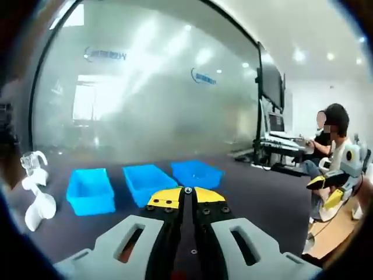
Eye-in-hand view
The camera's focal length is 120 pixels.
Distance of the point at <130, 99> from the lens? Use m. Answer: 0.527 meters
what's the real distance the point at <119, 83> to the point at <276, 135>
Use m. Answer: 1.378 meters
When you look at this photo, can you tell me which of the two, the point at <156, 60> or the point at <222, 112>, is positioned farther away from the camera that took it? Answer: the point at <222, 112>
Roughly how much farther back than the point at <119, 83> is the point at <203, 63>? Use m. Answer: 0.289 meters
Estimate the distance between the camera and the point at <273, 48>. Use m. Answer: 1.421 meters
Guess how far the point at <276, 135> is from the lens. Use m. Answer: 1.058 meters
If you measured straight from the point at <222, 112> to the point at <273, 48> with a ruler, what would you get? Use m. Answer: 1.891 meters
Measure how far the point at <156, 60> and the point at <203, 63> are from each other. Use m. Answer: 0.352 meters
